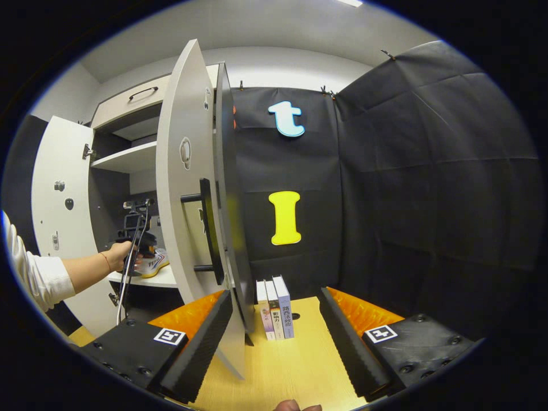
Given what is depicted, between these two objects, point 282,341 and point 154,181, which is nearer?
point 282,341

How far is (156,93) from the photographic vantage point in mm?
380

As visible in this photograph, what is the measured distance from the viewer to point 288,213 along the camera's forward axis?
3.251 ft

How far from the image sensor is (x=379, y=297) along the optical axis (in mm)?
750

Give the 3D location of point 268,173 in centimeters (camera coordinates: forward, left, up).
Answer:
(96.0, 2.9, 19.1)

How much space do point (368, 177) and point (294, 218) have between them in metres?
0.469

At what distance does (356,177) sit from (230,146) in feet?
2.323

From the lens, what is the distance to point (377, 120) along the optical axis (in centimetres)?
70.7

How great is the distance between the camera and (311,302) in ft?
2.669

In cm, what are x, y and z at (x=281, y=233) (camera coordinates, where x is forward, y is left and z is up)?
(99.0, -4.2, -17.2)

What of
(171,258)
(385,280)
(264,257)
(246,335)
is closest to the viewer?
(171,258)

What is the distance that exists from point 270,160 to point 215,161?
1.907ft

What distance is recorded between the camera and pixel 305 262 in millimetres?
1022

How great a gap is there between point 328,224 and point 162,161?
0.994 m

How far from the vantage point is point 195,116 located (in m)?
0.262

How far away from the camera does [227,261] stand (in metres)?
0.427

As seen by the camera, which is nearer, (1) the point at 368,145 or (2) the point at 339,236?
(1) the point at 368,145

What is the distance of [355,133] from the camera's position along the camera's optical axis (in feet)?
2.896

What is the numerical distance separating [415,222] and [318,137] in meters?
0.753

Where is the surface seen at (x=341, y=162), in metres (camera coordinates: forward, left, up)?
(1.032, -0.406, 0.294)

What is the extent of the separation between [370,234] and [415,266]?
0.324 metres

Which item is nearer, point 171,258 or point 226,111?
point 171,258

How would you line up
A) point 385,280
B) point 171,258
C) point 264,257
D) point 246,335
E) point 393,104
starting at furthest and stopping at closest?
1. point 264,257
2. point 385,280
3. point 393,104
4. point 246,335
5. point 171,258
